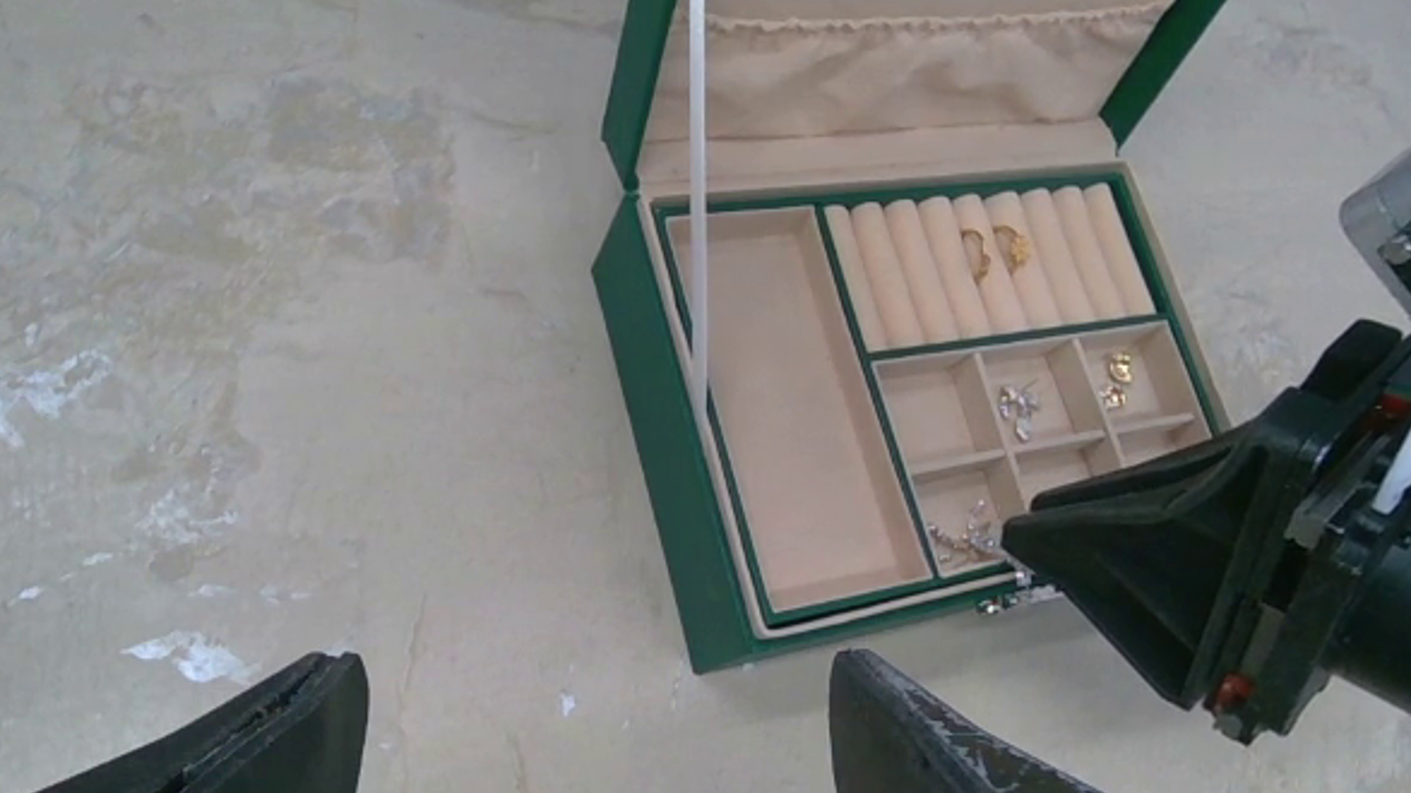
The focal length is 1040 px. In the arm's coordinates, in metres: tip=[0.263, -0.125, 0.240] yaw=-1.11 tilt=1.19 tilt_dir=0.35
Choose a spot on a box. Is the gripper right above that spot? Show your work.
Box: pixel (953, 364)
Spot straight below the gripper: (455, 786)
Error right in the picture ≈ 0.177 m
Error up in the picture ≈ 0.158 m
Picture right, in the arm's axes = (cos(yaw), sin(yaw)) = (cos(-1.11), sin(-1.11)) = (0.445, -0.896)
Picture up, in the arm's axes = (-sin(yaw), cos(yaw)) = (0.896, 0.445)
Move = error right × picture right + error up × picture up = 0.177 × (0.445, -0.896) + 0.158 × (0.896, 0.445) = (0.220, -0.088) m
Goal = tip + move = (0.263, -0.125) + (0.220, -0.088) = (0.483, -0.213) m
Distance to move = √(0.220² + (-0.088)²) = 0.237 m
Lined up (within 0.02 m)? 0.237 ≥ 0.02, so no
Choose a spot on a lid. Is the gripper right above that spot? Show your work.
Lid: pixel (905, 22)
Spot straight below the gripper: (455, 786)
Error right in the picture ≈ 0.131 m
Error up in the picture ≈ 0.254 m
Picture right, in the arm's axes = (cos(yaw), sin(yaw)) = (cos(-1.11), sin(-1.11)) = (0.445, -0.896)
Picture up, in the arm's axes = (-sin(yaw), cos(yaw)) = (0.896, 0.445)
Move = error right × picture right + error up × picture up = 0.131 × (0.445, -0.896) + 0.254 × (0.896, 0.445) = (0.286, -0.004) m
Goal = tip + move = (0.263, -0.125) + (0.286, -0.004) = (0.549, -0.129) m
Distance to move = √(0.286² + (-0.004)²) = 0.286 m
Lined up (within 0.02 m)? 0.286 ≥ 0.02, so no
